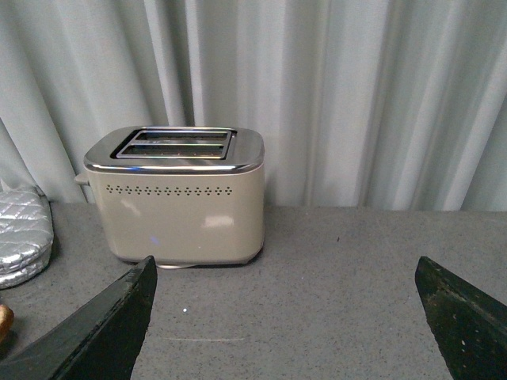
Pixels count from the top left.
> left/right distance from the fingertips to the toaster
left: 11 cm
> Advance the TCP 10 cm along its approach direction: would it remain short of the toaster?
yes
